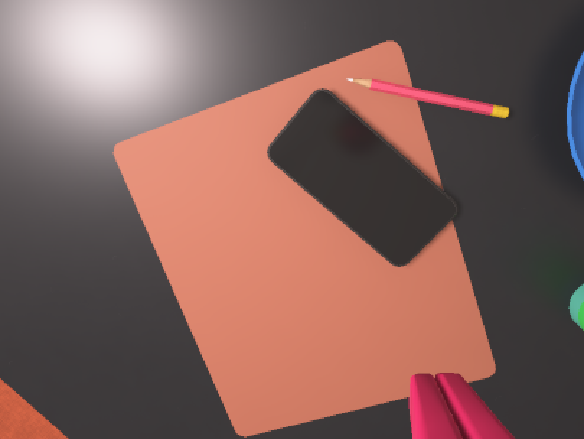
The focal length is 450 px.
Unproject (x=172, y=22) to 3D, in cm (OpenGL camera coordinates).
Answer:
(-9.3, 15.3, -34.6)

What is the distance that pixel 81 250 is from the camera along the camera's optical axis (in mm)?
408

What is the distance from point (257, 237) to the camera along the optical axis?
15.23 inches

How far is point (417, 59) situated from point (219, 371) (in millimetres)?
321

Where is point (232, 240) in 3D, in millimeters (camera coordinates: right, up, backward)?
(-50, -18, -390)

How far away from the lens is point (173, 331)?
42.1 centimetres

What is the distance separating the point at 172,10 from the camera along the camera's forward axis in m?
0.343

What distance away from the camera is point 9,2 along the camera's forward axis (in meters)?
0.355

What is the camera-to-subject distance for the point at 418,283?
1.256 ft

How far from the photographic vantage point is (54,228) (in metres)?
0.405

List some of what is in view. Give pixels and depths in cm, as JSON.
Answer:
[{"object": "phone", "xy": [361, 178], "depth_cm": 35.5}, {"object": "pencil", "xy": [433, 97], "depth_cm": 33.3}]

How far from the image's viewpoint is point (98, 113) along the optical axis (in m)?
0.372
